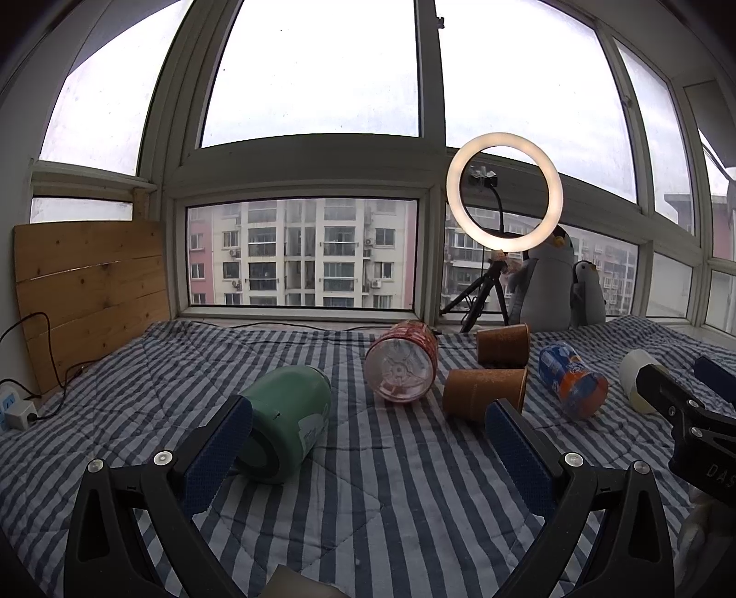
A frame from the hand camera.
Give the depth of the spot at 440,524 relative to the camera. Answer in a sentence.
The estimated depth of the spot at 440,524 from the camera is 15.2cm.
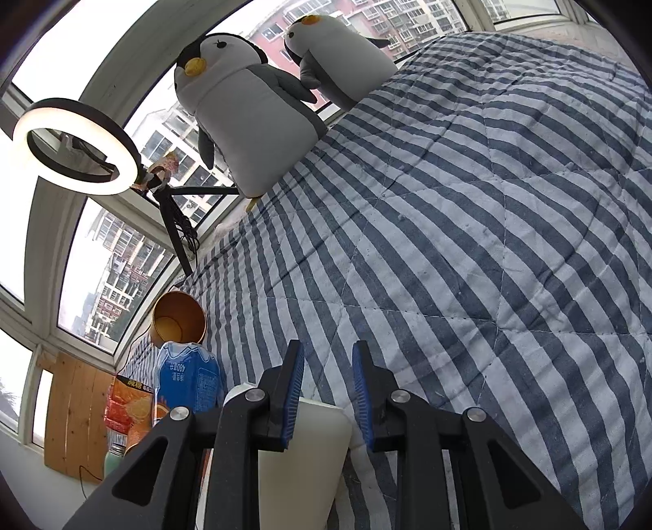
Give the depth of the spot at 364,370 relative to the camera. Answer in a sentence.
The estimated depth of the spot at 364,370 from the camera is 9.4cm.
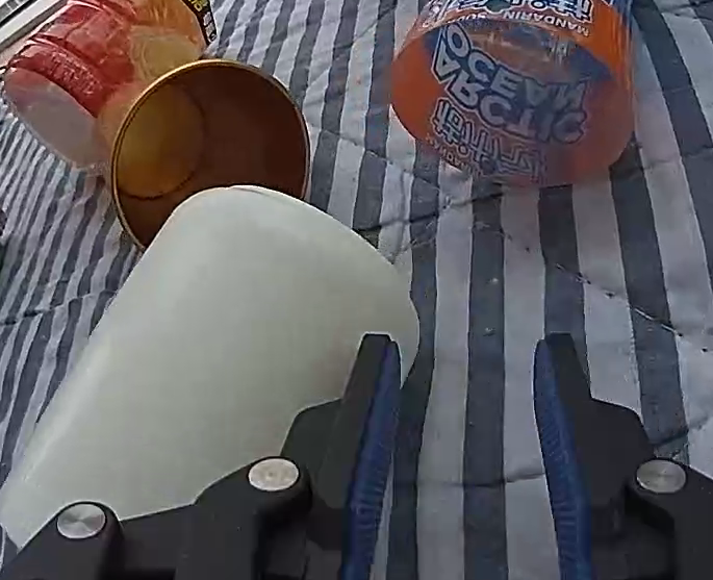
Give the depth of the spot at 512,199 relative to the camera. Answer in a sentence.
The estimated depth of the spot at 512,199 from the camera is 18.1cm.
